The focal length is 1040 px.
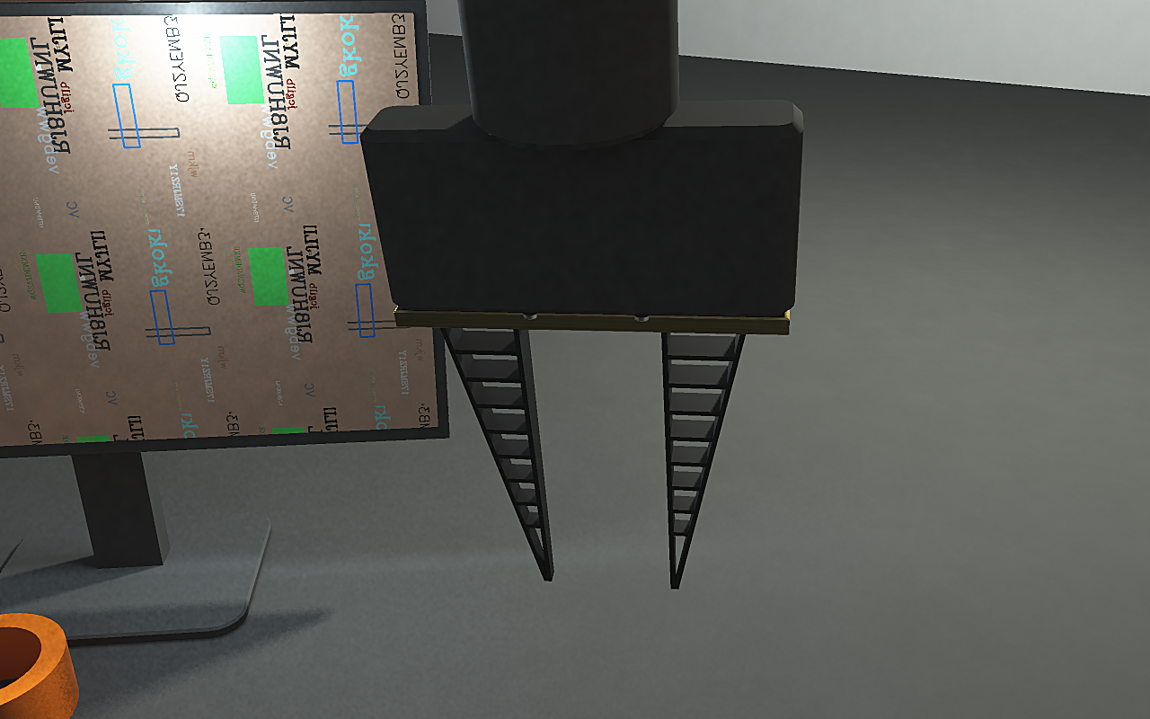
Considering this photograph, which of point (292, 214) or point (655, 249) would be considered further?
point (292, 214)

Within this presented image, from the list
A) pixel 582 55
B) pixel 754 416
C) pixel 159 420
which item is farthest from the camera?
pixel 754 416

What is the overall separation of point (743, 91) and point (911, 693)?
2.444m

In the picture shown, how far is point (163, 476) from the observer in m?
1.054

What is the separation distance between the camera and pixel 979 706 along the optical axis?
763 mm

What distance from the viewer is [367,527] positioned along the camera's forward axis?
973mm

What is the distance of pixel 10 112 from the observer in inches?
28.53

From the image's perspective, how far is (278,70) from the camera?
0.730m

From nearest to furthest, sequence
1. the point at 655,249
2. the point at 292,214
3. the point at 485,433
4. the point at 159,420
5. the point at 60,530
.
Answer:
1. the point at 655,249
2. the point at 485,433
3. the point at 292,214
4. the point at 159,420
5. the point at 60,530

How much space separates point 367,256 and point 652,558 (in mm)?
368

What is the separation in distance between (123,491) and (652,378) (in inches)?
24.44

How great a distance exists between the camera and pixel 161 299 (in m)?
0.791

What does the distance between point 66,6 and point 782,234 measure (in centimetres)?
61.0

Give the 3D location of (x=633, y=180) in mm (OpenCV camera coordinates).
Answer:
(16, -49, 284)

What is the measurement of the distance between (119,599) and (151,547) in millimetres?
51

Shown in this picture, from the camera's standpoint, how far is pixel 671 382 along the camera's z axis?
328 millimetres

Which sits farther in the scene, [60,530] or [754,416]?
[754,416]

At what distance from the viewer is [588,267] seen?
30.1cm

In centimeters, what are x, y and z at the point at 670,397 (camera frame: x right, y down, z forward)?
(3.1, 1.2, 33.8)

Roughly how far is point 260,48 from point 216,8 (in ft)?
0.122

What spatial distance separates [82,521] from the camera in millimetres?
962

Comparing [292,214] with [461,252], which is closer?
[461,252]

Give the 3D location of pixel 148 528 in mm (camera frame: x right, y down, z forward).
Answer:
(-362, 143, 884)
